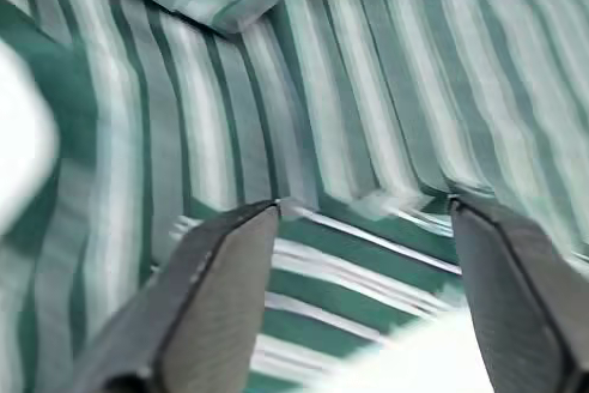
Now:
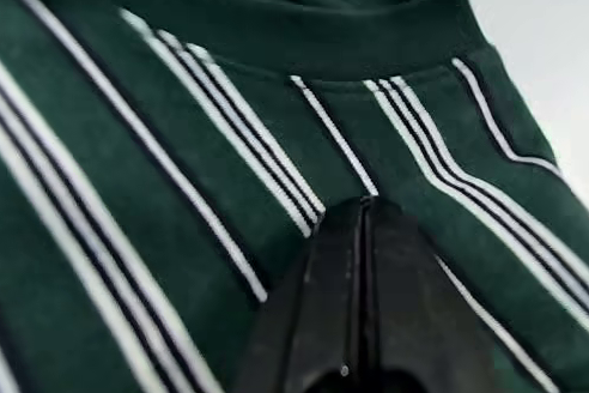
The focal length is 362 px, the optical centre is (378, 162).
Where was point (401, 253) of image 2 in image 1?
on the gripper
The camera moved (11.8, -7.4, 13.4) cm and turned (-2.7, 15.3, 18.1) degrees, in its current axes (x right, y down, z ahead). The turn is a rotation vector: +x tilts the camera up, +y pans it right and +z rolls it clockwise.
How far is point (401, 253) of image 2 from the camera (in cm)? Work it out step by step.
In image 1: it moves with the camera, so can't triangulate
Depth ≈ 7.1 cm
